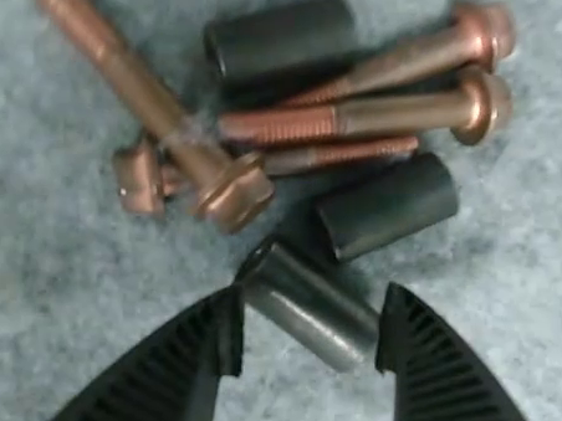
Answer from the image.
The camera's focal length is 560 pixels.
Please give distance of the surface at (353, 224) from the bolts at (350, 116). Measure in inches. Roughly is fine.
1 in
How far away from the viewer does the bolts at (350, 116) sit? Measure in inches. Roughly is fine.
5 in
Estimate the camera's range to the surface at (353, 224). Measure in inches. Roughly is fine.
5 in
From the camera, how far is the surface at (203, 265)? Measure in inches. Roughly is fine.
5 in
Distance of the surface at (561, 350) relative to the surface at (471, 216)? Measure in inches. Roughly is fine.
2 in
